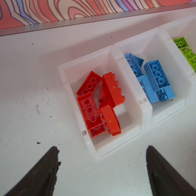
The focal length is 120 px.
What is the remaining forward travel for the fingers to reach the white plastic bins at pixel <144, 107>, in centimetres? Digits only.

12

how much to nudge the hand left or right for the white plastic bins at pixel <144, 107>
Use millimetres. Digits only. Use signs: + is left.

-78

